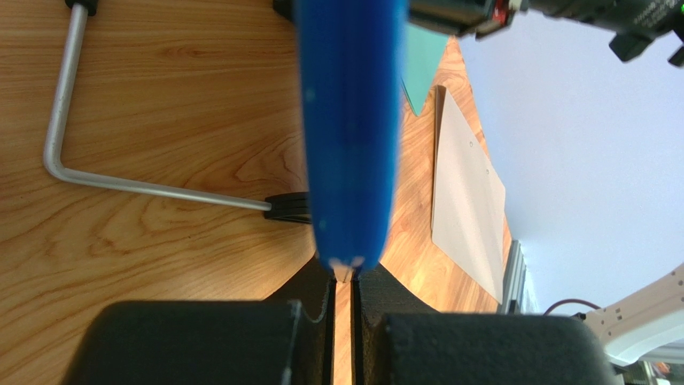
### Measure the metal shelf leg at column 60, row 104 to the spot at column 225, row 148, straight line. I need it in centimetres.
Somewhere around 7.3 centimetres.

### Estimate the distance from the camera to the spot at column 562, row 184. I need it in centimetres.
Roughly 71.2 centimetres.

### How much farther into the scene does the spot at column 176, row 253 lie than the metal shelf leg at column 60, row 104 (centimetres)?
The spot at column 176, row 253 sits 2.6 centimetres further back.

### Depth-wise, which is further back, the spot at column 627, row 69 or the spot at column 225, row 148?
It's the spot at column 627, row 69.

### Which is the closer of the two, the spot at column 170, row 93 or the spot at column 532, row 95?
The spot at column 170, row 93 is closer to the camera.

